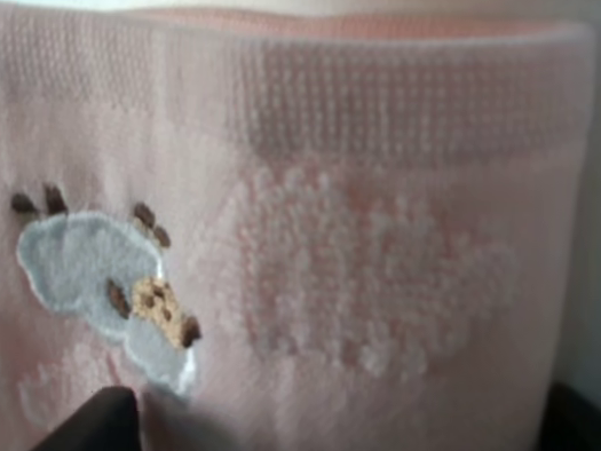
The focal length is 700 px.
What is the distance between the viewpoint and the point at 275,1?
0.130 meters

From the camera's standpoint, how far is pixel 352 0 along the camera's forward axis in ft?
0.395

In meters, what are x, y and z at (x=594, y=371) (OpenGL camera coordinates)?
(0.048, -0.024, -0.114)

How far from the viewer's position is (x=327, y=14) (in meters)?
0.124

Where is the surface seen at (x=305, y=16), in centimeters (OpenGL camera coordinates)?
(0.1, 3.8, -12.7)

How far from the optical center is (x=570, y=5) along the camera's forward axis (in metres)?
0.099

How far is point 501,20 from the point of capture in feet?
0.347

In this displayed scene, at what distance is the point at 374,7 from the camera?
11.9 centimetres

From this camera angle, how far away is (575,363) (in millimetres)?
115

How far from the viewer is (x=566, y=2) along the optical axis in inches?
3.93

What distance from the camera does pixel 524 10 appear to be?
0.104 m
